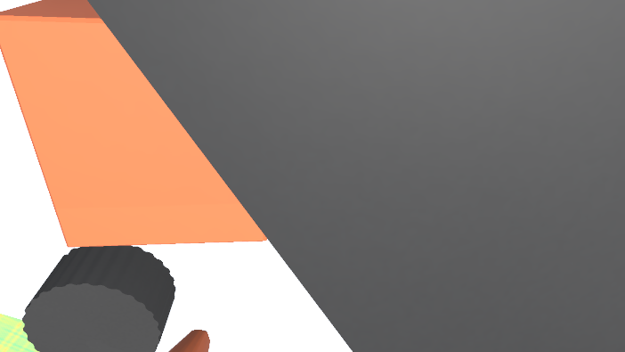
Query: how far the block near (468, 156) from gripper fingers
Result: 7.9 centimeters
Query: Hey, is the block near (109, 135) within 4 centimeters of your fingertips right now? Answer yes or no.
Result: no
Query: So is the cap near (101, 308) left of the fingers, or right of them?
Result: left
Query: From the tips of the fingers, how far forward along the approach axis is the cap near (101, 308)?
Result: 0.6 centimeters
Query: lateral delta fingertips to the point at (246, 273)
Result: 3.5 centimeters left
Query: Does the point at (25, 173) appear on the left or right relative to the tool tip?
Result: left
